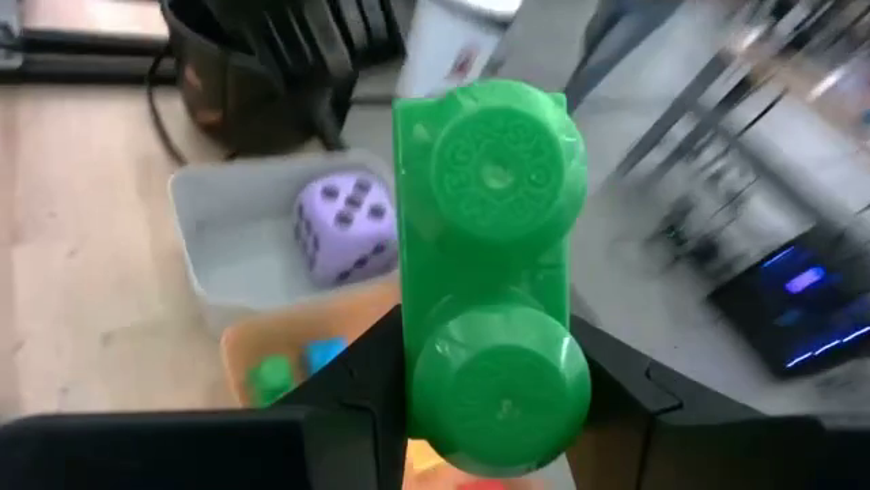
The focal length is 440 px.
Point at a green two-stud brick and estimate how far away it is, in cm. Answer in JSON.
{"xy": [491, 272], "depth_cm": 7.9}
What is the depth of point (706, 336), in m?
1.838
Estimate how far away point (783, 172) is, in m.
1.999
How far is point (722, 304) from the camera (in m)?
1.986
